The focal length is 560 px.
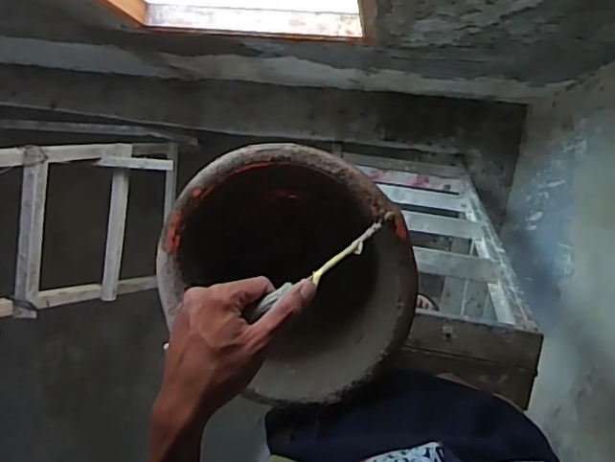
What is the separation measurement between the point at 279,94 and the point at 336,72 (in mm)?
348

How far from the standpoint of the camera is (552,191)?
191.8 centimetres

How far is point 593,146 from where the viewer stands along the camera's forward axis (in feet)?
5.352

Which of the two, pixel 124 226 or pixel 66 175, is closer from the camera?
pixel 124 226

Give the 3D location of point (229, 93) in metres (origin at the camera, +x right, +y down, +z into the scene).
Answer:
(-0.360, -0.634, 2.575)

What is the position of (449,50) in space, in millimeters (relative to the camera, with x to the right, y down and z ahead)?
(428, -543, 1677)

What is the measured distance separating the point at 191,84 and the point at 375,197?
2274 millimetres

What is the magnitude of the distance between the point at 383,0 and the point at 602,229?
79.8 cm

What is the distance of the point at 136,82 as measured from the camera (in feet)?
9.022

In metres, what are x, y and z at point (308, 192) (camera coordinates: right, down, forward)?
(0.002, -0.065, 0.933)

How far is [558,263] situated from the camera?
1.714 meters

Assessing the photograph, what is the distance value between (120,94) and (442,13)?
6.192 feet

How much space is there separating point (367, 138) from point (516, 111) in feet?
2.163

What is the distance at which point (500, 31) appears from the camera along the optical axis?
56.73 inches

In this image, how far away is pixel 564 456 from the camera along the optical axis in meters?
1.374

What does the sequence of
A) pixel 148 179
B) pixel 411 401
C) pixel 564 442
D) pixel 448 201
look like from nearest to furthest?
pixel 411 401, pixel 564 442, pixel 448 201, pixel 148 179

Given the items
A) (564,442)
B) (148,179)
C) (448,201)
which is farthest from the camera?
(148,179)

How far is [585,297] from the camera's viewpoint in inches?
56.90

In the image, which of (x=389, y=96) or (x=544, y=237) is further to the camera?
(x=389, y=96)

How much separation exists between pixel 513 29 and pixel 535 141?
0.981m

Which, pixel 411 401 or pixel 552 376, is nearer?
pixel 411 401

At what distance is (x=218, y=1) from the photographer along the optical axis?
5.388 ft

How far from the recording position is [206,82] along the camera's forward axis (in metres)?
2.684
